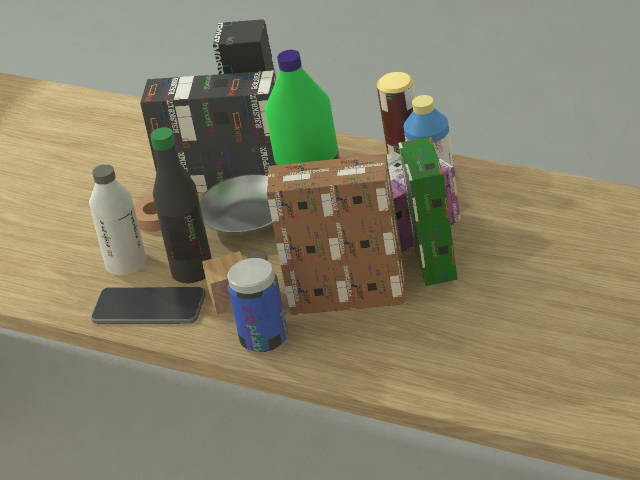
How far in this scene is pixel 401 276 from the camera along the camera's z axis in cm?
290.5

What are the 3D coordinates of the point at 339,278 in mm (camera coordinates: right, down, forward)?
(26, 51, 2905)

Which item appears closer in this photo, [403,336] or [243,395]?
[403,336]

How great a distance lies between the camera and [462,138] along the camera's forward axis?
14.130 ft

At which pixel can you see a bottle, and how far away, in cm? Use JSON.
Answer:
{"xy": [178, 212], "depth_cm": 296.4}

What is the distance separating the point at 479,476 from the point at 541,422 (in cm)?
84.2

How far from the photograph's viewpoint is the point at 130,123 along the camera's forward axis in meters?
3.388

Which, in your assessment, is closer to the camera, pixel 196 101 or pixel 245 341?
pixel 245 341

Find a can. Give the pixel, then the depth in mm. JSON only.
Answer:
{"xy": [395, 106], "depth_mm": 3121}

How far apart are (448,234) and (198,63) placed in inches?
73.20

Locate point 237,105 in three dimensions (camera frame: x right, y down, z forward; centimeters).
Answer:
(-11.7, -19.1, 310.9)

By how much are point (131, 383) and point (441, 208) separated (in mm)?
1122

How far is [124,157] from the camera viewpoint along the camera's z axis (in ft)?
10.871

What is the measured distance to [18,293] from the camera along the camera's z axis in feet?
10.088

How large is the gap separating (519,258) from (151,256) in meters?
0.525

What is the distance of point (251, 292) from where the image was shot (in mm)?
2827

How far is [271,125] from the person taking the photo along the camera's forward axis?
2.917m

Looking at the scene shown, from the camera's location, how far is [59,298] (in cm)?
305.1

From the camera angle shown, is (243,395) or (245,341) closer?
(245,341)
